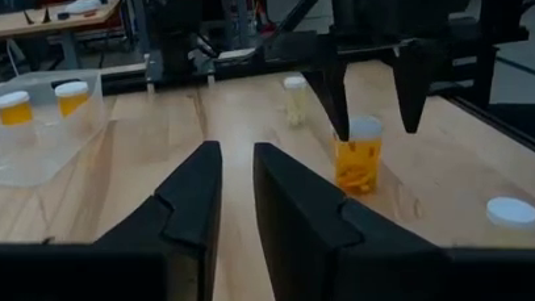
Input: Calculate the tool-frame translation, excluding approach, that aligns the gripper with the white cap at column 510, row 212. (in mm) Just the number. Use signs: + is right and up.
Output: (+182, -107)
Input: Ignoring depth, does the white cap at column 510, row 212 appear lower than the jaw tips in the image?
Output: yes
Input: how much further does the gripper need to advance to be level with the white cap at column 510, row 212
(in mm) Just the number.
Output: 128
